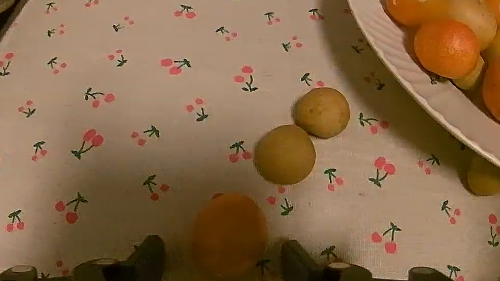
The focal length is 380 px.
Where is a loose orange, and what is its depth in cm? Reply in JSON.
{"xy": [230, 234], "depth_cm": 14.2}
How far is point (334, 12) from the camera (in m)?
0.229
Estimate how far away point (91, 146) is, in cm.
18.4
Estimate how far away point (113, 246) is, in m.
0.161
